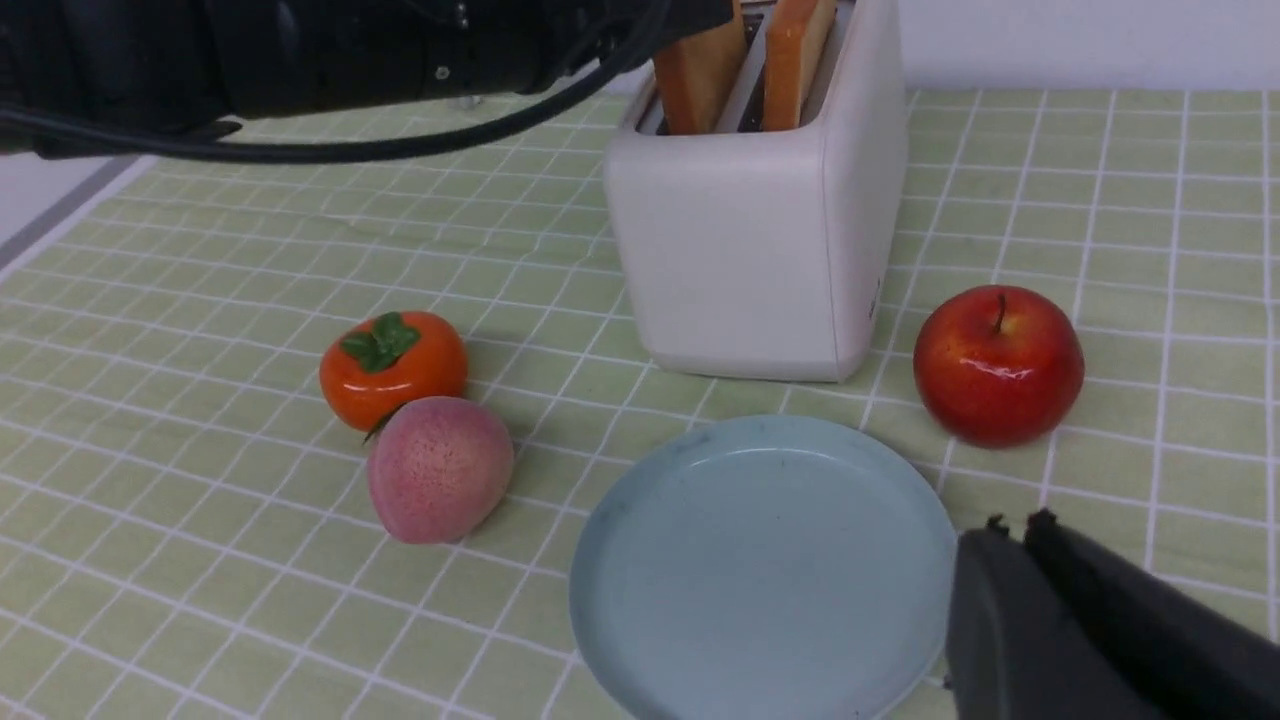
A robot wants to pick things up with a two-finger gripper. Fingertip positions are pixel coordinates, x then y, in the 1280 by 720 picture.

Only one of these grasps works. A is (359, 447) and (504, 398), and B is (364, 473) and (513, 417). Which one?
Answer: B

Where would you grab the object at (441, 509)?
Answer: [[362, 484], [516, 450]]

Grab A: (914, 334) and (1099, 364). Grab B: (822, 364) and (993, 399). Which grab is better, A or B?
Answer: A

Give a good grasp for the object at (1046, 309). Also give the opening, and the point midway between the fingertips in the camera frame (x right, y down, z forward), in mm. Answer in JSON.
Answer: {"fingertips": [[907, 346], [1094, 378]], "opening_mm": 89, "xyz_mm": [168, -7, 452]}

